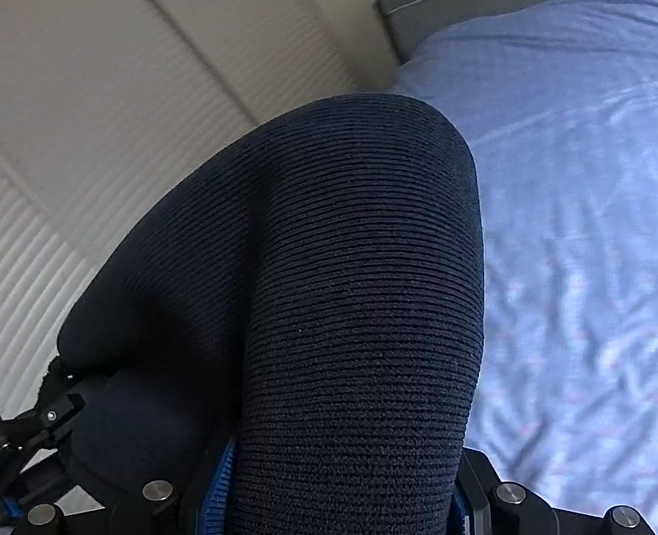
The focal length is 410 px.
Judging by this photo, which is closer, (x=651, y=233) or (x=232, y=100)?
(x=651, y=233)

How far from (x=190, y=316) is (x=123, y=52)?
4.928 ft

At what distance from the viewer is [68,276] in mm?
1009

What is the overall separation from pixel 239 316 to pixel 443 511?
69mm

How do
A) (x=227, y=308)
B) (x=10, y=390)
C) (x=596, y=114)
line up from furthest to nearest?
(x=10, y=390)
(x=596, y=114)
(x=227, y=308)

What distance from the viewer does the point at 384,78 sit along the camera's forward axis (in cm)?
223.9

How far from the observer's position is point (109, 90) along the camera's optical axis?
1143 millimetres

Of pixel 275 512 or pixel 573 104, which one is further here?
pixel 573 104

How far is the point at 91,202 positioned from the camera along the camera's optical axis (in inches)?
42.89

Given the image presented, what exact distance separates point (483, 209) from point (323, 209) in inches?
26.19

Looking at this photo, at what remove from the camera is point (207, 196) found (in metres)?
0.11

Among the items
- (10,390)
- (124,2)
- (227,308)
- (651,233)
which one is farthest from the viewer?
(124,2)

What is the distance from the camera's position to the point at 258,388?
85 mm

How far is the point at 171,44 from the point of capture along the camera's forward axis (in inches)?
52.63

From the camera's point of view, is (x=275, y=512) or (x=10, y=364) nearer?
(x=275, y=512)

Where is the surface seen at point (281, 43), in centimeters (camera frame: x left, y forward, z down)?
(23.6, 181.6, -113.3)

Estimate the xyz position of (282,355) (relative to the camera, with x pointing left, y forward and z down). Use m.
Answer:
(0.010, 0.085, 0.019)

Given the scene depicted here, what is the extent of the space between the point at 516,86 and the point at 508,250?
622mm

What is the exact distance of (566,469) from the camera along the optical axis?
0.34 m

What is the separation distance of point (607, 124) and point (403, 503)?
2.807ft

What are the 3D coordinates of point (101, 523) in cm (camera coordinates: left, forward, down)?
(4.8, 6.3, 5.3)

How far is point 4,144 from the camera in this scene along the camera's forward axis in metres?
0.86

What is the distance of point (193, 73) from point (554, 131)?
1318mm
